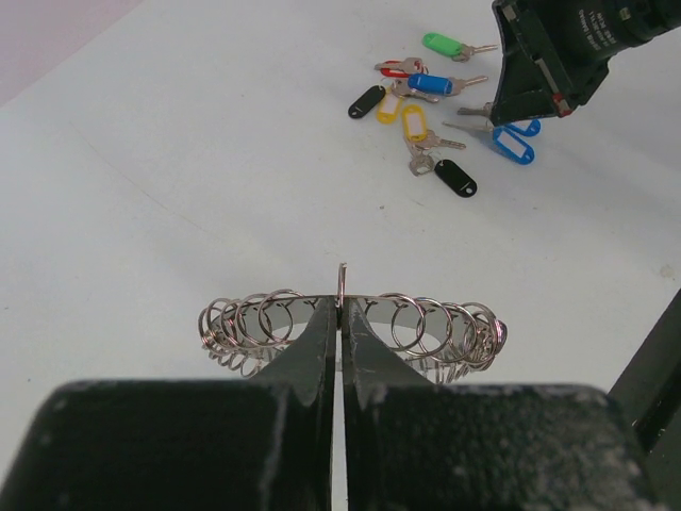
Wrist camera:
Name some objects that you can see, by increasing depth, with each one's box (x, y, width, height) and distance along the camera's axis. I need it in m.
- black key tag: [434, 160, 44, 38]; 0.406 m
- silver metal key: [404, 137, 31, 40]; 0.416 m
- silver metal key: [414, 130, 52, 20]; 0.425 m
- yellow key tag: [402, 104, 26, 38]; 0.431 m
- yellow key tag: [377, 89, 25, 36]; 0.442 m
- blue key tag: [408, 73, 45, 23]; 0.445 m
- black key tag: [348, 85, 38, 34]; 0.447 m
- silver metal key: [391, 79, 48, 24]; 0.449 m
- silver metal key: [448, 76, 40, 20]; 0.449 m
- silver metal key: [375, 57, 50, 18]; 0.462 m
- silver metal key: [451, 44, 48, 18]; 0.463 m
- green key tag: [422, 33, 41, 24]; 0.469 m

